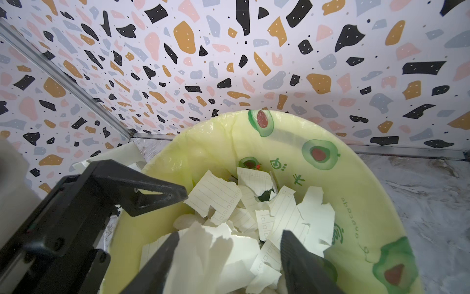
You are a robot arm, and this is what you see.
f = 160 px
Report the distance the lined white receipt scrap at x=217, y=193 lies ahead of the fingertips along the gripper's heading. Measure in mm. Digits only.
135
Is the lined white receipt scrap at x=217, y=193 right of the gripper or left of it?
left
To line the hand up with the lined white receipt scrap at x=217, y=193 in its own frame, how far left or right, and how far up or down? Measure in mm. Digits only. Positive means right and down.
[-23, 88]
